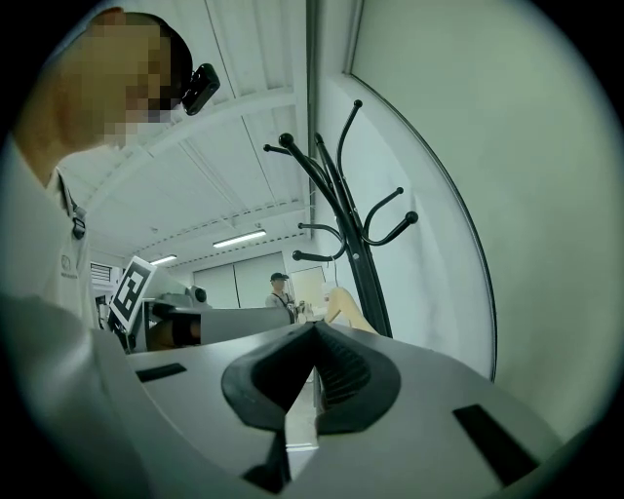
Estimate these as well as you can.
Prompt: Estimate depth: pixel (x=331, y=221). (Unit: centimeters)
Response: 169

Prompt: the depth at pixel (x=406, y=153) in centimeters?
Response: 42

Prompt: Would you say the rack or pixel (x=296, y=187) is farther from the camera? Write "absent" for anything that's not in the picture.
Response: pixel (x=296, y=187)

